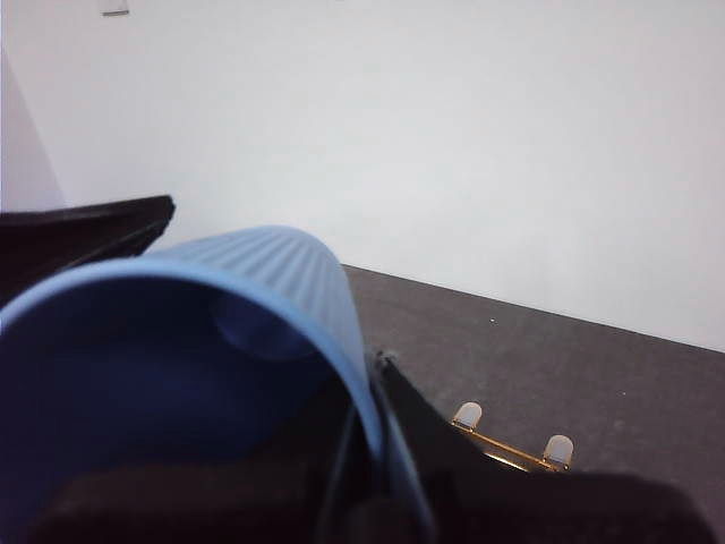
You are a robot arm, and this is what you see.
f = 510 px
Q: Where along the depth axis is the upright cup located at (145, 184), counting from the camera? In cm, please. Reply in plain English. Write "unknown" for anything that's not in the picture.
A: unknown
Q: the point at (128, 98) vs the pale blue ribbed plastic cup located at (273, 273), which is further away
Reply in plain English. Write "unknown" for anything that's not in the picture.
A: Looks like the point at (128, 98).
Q: So how far away from us is the point at (161, 65) in this picture? In cm, please. Reply in plain English.
A: Close to 93.0 cm.
Q: what depth is the point at (433, 362) at
In cm, please. Reply in plain English.
A: The depth is 72.2 cm.
